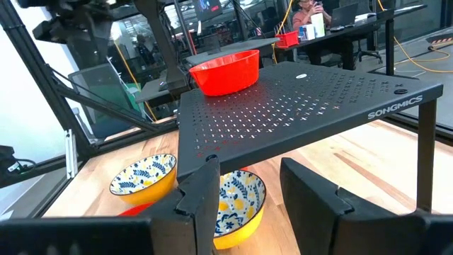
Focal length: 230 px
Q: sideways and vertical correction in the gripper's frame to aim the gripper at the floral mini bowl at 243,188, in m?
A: right by 0.011, then down by 0.141
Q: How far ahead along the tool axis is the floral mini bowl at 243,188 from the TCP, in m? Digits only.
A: 0.184
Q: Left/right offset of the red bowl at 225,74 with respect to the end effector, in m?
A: left by 0.015
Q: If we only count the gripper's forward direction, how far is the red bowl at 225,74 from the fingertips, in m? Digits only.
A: 0.257
